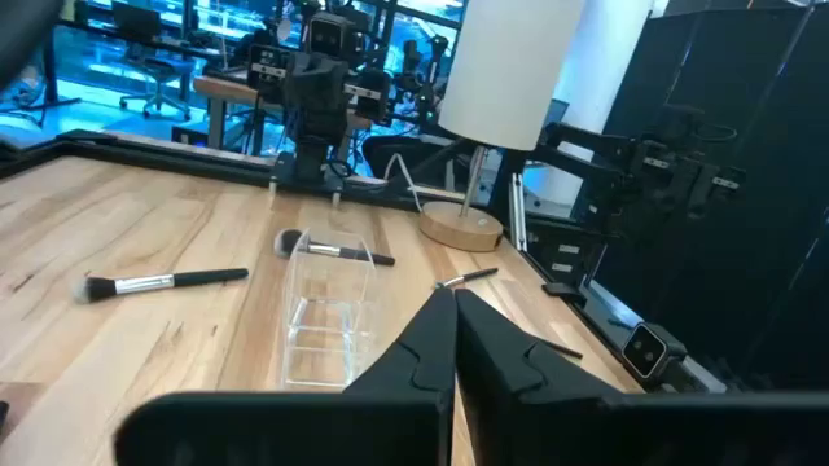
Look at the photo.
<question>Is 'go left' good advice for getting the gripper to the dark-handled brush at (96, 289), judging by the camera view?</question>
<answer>Yes</answer>
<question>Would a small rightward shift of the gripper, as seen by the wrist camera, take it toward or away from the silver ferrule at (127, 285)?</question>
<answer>Away from</answer>
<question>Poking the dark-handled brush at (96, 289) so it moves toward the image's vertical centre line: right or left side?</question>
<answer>Left</answer>
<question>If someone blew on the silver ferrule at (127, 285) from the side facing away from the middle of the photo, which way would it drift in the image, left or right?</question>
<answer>Right</answer>
